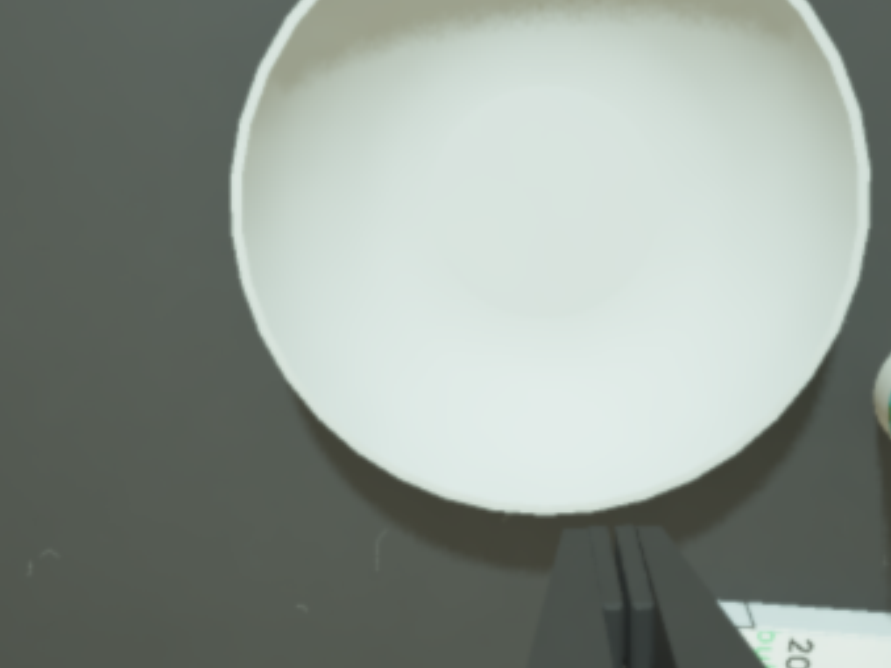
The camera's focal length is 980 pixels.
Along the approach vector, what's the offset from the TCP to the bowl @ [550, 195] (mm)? About 227 mm
